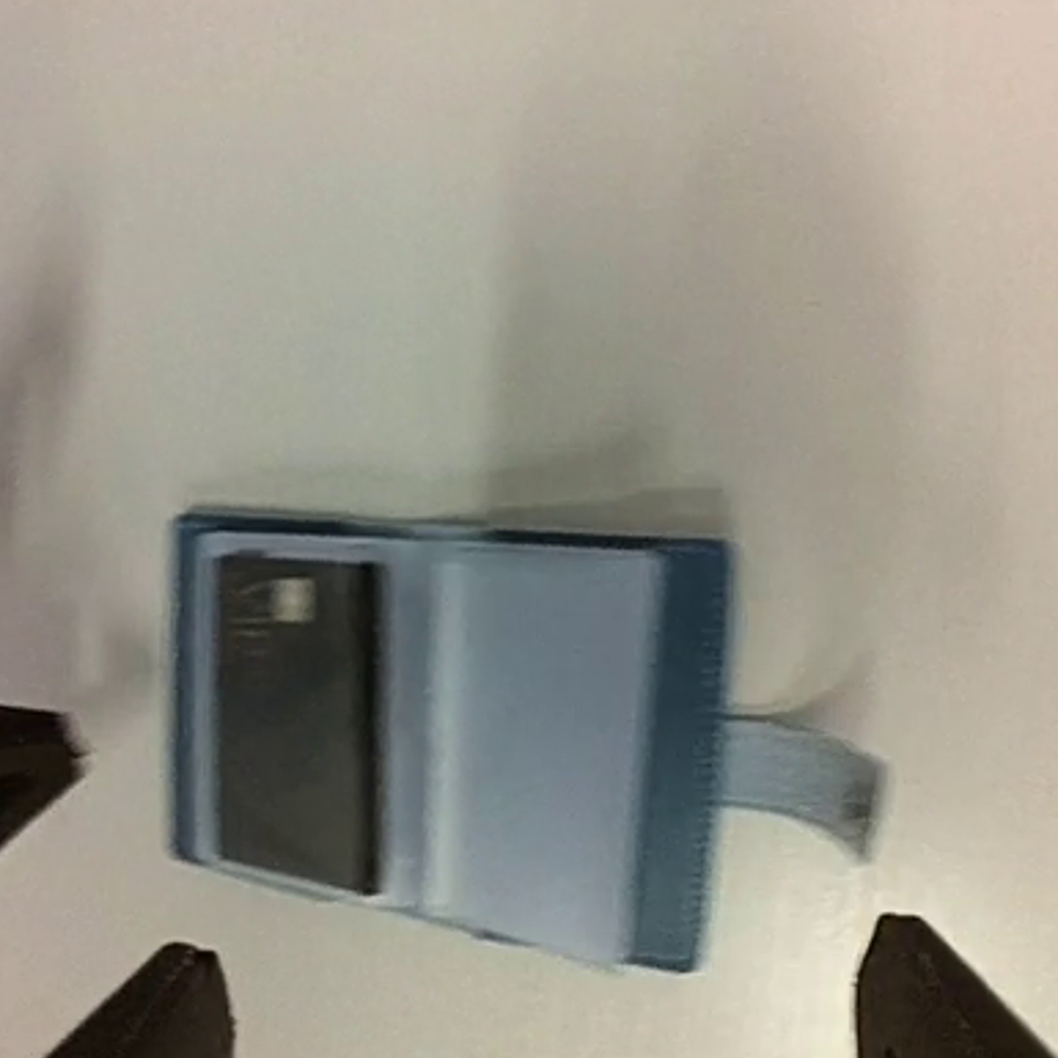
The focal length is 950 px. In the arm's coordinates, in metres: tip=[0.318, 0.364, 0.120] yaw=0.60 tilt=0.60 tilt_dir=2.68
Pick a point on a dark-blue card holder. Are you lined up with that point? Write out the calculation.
Dark-blue card holder: pixel (691, 735)
Going straight down, the gripper lands at: (691, 771)
Error right in the picture: about 0.000 m
Error up in the picture: about 0.009 m
Picture right, in the arm's axes = (cos(yaw), sin(yaw)) = (cos(0.60), sin(0.60)) = (0.825, 0.565)
Picture up, in the arm's axes = (-sin(yaw), cos(yaw)) = (-0.565, 0.825)
Move = error right * picture right + error up * picture up = 0.000 * (0.825, 0.565) + 0.009 * (-0.565, 0.825) = (-0.005, 0.007) m
New position = tip + move = (0.318, 0.364) + (-0.005, 0.007) = (0.313, 0.371) m
Distance to move = sqrt((-0.005)^2 + 0.007^2) = 0.009 m
Lined up (within 0.02 m)? 0.009 < 0.02, so yes
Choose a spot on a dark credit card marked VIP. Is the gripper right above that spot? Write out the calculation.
Dark credit card marked VIP: pixel (300, 721)
Going straight down, the gripper lands at: (691, 771)
Error right in the picture: about -0.099 m
Error up in the picture: about 0.008 m
Picture right, in the arm's axes = (cos(yaw), sin(yaw)) = (cos(0.60), sin(0.60)) = (0.825, 0.565)
Picture up, in the arm's axes = (-sin(yaw), cos(yaw)) = (-0.565, 0.825)
Move = error right * picture right + error up * picture up = -0.099 * (0.825, 0.565) + 0.008 * (-0.565, 0.825) = (-0.086, -0.049) m
New position = tip + move = (0.318, 0.364) + (-0.086, -0.049) = (0.232, 0.315) m
Distance to move = sqrt((-0.086)^2 + (-0.049)^2) = 0.099 m
Lined up (within 0.02 m)? 0.099 >= 0.02, so no
